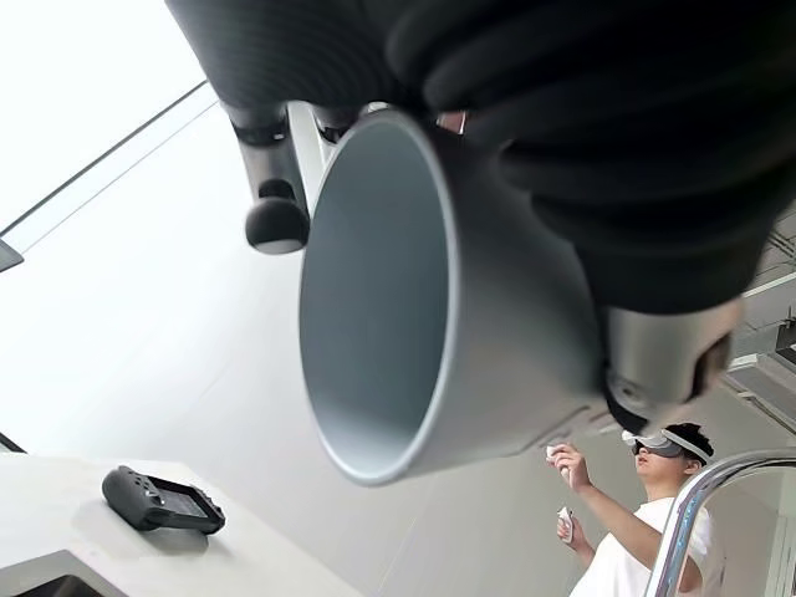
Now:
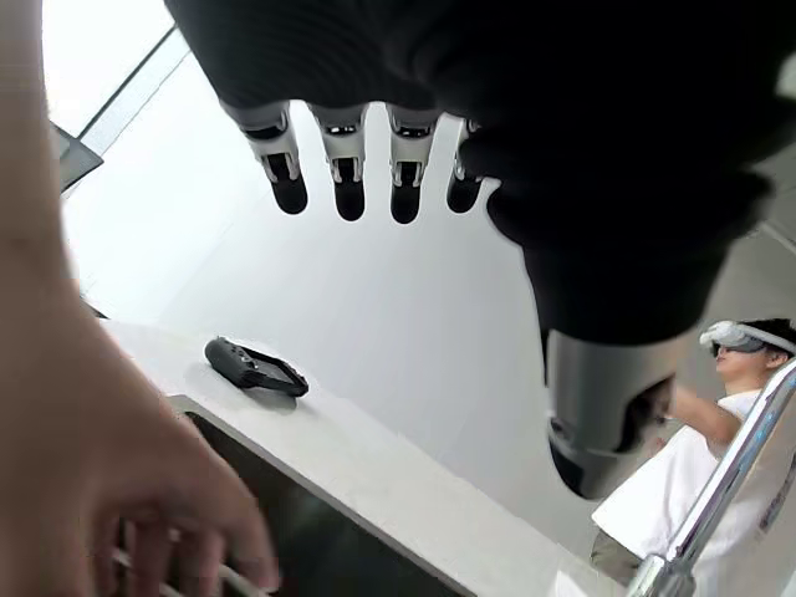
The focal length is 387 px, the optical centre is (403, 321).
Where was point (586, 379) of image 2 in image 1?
on the gripper
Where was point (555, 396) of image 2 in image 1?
on the gripper
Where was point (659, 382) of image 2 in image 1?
on the gripper
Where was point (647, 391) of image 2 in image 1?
on the gripper
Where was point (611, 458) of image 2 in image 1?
on the gripper
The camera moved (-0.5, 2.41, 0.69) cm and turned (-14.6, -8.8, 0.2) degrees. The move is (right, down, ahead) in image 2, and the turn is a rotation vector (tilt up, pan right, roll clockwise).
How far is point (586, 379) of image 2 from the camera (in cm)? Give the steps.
In image 1: it moves with the camera, so can't triangulate
Depth ≈ 7.0 cm
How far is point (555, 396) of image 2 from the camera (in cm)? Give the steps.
In image 1: it moves with the camera, so can't triangulate
Depth ≈ 7.7 cm
